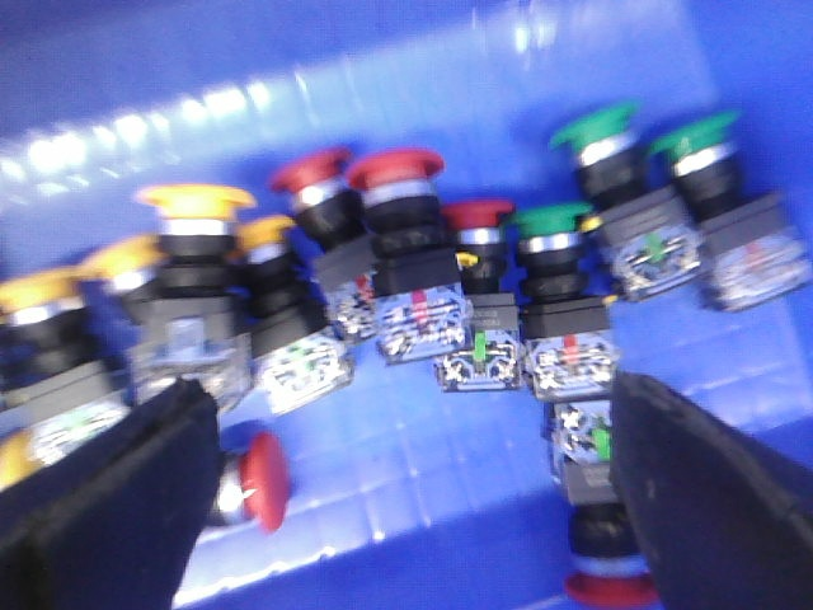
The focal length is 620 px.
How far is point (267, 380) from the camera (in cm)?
24.8
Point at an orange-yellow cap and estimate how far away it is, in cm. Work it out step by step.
Location: (210, 202)
Edge pixels: (195, 185), (195, 218)
Size in pixels = 218 − 185 = 33 px
True size ≈ 1.1 cm
Depth = focal length × true size ÷ size in pixels = 620 × 1.1 ÷ 33 = 20.7 cm
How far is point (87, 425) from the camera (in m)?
0.24
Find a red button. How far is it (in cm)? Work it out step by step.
Location: (399, 164)
Edge pixels: (349, 175), (441, 158)
Size in pixels = √((441 − 349)² + (175 − 158)²) = 94 px
True size ≈ 3.5 cm
Depth = focal length × true size ÷ size in pixels = 620 × 3.5 ÷ 94 = 23.1 cm
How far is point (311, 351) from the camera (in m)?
0.25
